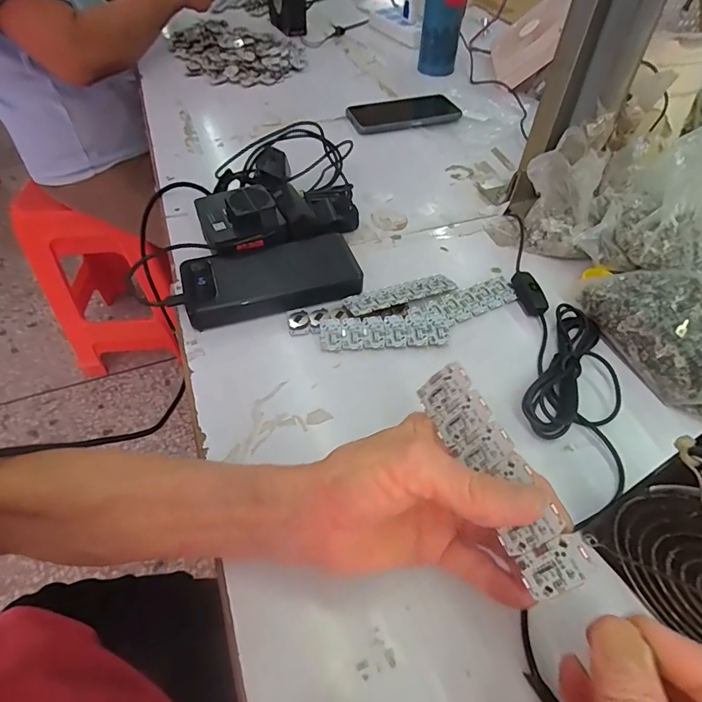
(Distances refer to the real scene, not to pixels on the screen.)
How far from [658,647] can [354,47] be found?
101.7 cm

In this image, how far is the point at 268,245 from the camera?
1.378 feet

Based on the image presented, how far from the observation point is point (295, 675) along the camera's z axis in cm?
23.1

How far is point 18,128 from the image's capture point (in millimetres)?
839

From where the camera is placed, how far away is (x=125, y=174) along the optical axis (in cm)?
89.6

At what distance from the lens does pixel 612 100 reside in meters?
0.414

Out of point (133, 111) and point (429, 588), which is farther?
point (133, 111)

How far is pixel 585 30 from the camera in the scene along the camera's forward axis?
0.403 metres

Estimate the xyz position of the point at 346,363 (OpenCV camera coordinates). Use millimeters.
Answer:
(-3, 10, 361)

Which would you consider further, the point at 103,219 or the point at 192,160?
the point at 103,219

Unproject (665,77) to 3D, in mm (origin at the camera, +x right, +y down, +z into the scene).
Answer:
(273, -237, 385)

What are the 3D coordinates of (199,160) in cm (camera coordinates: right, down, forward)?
(-20.6, -25.9, 60.0)

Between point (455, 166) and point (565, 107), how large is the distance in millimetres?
156

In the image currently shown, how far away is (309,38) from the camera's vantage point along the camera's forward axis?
0.901 metres

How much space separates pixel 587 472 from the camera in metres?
0.309

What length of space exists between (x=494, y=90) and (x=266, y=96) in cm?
37.7

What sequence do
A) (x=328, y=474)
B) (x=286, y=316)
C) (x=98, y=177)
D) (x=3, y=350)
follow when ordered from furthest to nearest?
(x=3, y=350)
(x=98, y=177)
(x=286, y=316)
(x=328, y=474)

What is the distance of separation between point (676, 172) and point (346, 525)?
427 millimetres

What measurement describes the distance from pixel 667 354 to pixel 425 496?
0.263 metres

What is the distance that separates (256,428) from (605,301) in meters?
0.302

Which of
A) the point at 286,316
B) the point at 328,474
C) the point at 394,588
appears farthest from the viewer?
the point at 286,316

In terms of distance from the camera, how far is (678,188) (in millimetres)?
389

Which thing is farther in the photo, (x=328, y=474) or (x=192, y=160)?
(x=192, y=160)
